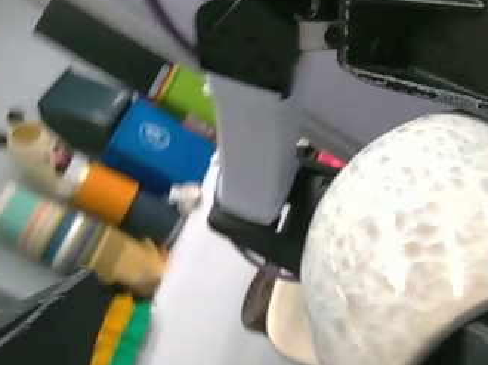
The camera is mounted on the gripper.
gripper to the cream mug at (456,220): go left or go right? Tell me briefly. The cream mug at (456,220) lies to the gripper's right.
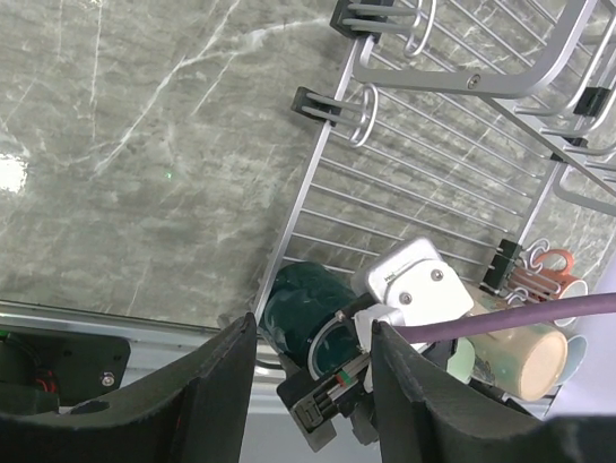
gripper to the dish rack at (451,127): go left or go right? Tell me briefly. The dish rack at (451,127) lies to the gripper's right.
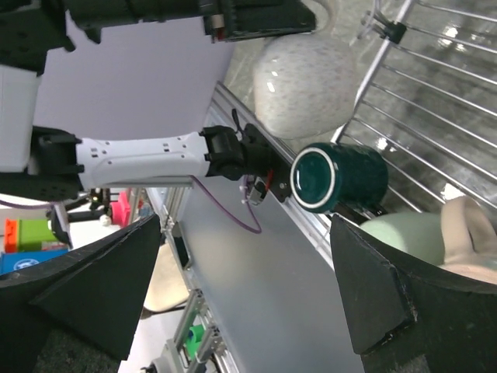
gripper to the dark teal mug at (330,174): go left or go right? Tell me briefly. The dark teal mug at (330,174) lies to the gripper's right.
